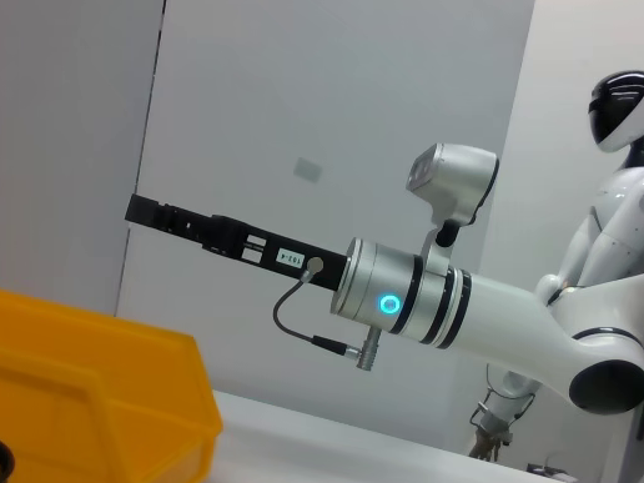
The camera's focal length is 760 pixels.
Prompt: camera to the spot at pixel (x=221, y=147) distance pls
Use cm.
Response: ~87.5 cm

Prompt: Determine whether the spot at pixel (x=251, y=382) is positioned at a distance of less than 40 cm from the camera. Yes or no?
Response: No

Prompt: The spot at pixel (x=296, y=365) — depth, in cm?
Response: ~86.9 cm

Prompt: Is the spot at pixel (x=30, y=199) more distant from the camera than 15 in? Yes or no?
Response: Yes

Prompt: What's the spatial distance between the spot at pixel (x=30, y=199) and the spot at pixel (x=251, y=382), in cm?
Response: ~33.4 cm

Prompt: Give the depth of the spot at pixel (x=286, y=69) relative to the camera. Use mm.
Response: ~862 mm

